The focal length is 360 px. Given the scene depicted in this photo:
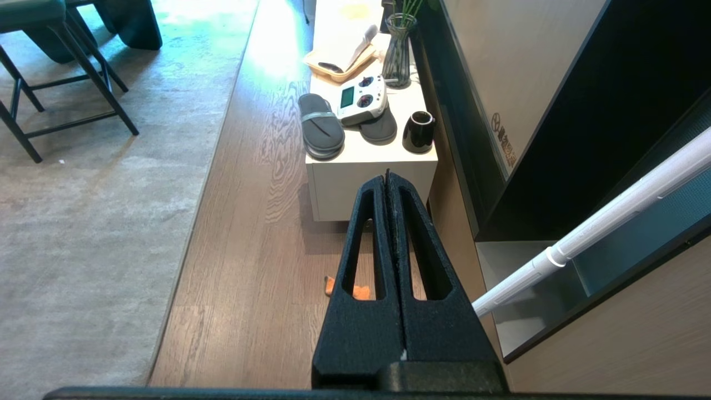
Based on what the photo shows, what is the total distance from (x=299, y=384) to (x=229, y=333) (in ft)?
0.90

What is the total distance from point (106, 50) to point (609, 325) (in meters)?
2.65

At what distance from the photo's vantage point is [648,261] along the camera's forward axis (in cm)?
44.7

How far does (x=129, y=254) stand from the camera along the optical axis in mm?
1268

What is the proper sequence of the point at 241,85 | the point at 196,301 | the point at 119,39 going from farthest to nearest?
the point at 119,39 > the point at 241,85 > the point at 196,301

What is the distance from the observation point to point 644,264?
451 mm

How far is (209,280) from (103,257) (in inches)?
16.18

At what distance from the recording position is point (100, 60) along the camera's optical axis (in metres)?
1.64

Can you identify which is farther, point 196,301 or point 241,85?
point 241,85

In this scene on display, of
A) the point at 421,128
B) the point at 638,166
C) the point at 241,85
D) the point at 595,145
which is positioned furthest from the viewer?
the point at 241,85

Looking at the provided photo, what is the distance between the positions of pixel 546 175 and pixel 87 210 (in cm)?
159.2

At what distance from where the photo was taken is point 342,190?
110.8cm

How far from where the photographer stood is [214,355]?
106.6cm

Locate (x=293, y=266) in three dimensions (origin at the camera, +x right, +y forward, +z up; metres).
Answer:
(-0.204, 1.247, -0.237)

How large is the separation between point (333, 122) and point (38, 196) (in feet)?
4.23

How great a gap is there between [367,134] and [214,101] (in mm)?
1093

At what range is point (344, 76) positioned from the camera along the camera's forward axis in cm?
119.3

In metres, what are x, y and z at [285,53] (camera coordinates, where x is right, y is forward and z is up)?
(-0.384, 2.067, 0.856)

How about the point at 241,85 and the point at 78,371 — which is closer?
the point at 78,371

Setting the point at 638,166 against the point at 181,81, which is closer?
the point at 638,166

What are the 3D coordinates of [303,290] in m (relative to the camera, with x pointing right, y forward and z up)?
(-0.163, 1.192, -0.308)

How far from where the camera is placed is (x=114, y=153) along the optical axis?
61.82 inches

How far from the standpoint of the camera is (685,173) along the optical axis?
0.45 metres
